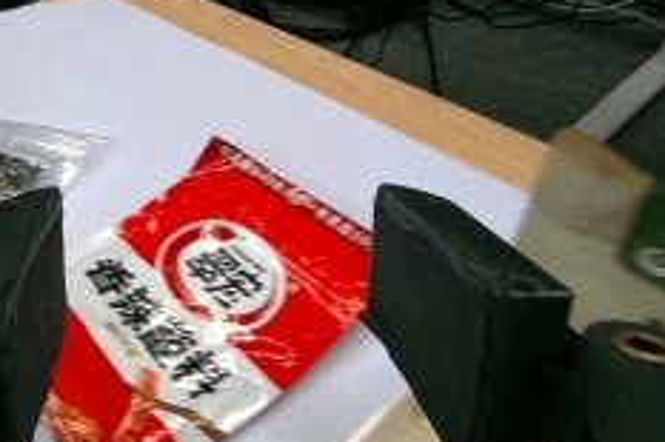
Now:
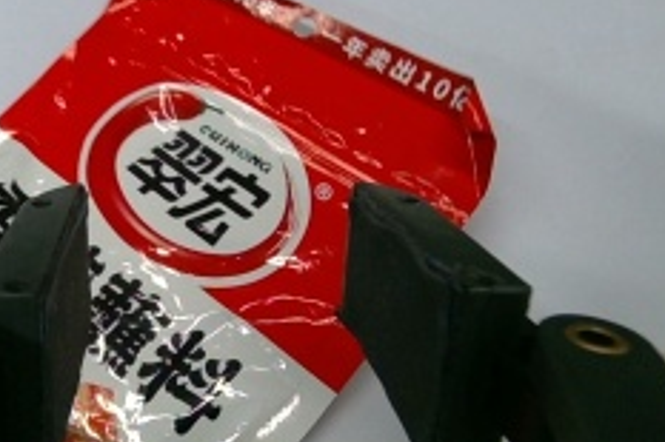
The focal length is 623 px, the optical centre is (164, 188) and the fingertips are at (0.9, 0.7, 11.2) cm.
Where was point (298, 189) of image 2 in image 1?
[279, 284]
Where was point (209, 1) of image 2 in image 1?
[246, 178]
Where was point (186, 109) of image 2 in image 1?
[224, 235]
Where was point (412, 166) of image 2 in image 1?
[343, 279]
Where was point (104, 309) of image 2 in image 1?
[159, 333]
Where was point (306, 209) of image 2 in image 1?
[283, 295]
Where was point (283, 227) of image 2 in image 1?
[268, 304]
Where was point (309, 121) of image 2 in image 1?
[291, 249]
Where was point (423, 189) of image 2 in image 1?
[348, 292]
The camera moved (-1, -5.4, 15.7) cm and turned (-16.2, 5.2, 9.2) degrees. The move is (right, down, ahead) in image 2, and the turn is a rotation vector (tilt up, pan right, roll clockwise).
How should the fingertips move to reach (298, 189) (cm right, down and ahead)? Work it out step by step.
Match in image 1: (279, 284)
Lens distortion: small
Corrected for the turn = (279, 284) rotated by (16.2, -5.2, -9.2) degrees = (221, 92)
Shift in y = 92 − 189 = -97 px
Pixels from centre = 92 − 188 = -96 px
Depth = (focal length × move down − pixels from centre × move ahead) ÷ shift = (623 × (-5.4) − (-96) × 15.7) ÷ (-97) = (-3364.2 − (-1507.2)) ÷ (-97) = -1857 ÷ (-97) = 19.1 cm
Right of the camera = (x − centre x) × depth ÷ focal length = (298 − 164) × 19.1 ÷ 623 = 4.1 cm
Down from the camera = (y − centre y) × depth ÷ focal length = (189 − 188) × 19.1 ÷ 623 = 0.0 cm
Offset = (right, down, depth) − fingertips = (4.1, 0.0, 19.1) − (0.9, 0.7, 11.2) = (3.2, -0.7, 7.9) cm
Between the fingers? no
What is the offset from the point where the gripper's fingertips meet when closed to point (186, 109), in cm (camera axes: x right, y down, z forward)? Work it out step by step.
Match in image 1: (224, 235)
Lens distortion: small
Corrected for the turn = (224, 235) rotated by (16.2, -5.2, -9.2) degrees = (160, 52)
Shift in y = 52 − 109 = -57 px
Pixels from centre = 52 − 188 = -136 px
Depth = (focal length × move down − pixels from centre × move ahead) ÷ shift = (623 × (-5.4) − (-136) × 15.7) ÷ (-57) = (-3364.2 − (-2135.2)) ÷ (-57) = -1229 ÷ (-57) = 21.6 cm
Right of the camera = (x − centre x) × depth ÷ focal length = (186 − 164) × 21.6 ÷ 623 = 0.8 cm
Down from the camera = (y − centre y) × depth ÷ focal length = (109 − 188) × 21.6 ÷ 623 = -2.7 cm
Offset = (right, down, depth) − fingertips = (0.8, -2.7, 21.6) − (0.9, 0.7, 11.2) = (-0.1, -3.4, 10.4) cm
Between the fingers? no
